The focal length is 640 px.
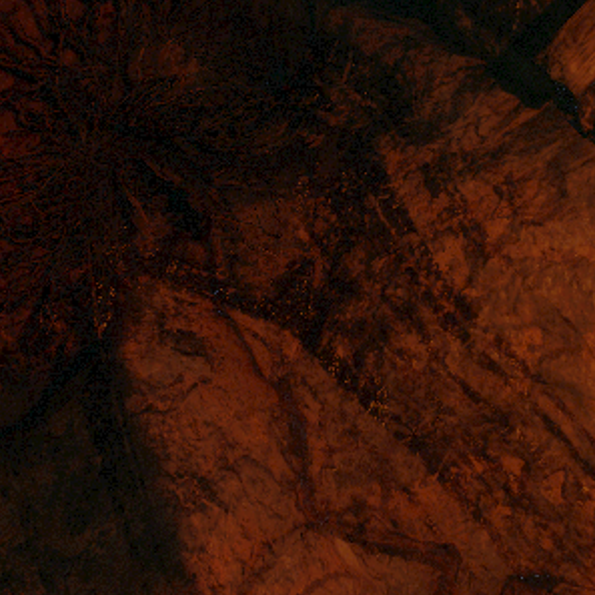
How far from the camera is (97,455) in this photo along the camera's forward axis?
12.5ft

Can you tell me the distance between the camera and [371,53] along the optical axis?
3279 millimetres

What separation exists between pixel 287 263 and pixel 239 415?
918mm

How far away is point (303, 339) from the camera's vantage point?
3241 millimetres

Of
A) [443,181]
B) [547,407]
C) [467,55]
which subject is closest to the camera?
[547,407]

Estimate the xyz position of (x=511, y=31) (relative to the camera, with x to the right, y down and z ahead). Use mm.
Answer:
(1033, -1283, 2829)

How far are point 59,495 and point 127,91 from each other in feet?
6.98

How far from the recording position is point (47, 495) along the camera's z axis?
146 inches

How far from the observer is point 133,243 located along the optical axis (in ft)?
10.7

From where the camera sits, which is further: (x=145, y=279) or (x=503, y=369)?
(x=145, y=279)

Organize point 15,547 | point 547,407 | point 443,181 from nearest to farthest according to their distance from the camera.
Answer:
point 547,407, point 443,181, point 15,547

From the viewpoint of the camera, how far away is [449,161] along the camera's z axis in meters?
2.92

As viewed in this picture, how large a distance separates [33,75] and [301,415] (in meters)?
1.95

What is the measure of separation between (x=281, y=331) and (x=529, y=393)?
4.03ft

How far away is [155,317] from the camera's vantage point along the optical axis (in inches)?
141

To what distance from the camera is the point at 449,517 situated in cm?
294

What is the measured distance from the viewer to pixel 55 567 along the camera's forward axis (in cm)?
371

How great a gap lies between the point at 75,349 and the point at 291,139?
1.56 meters

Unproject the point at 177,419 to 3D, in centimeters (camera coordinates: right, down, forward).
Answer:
(-63, 62, 378)

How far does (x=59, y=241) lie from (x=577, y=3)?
102 inches

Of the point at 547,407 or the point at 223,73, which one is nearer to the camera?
the point at 547,407

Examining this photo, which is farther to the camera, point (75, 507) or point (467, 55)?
point (75, 507)

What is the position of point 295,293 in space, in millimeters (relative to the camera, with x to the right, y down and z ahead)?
(2, -39, 3243)
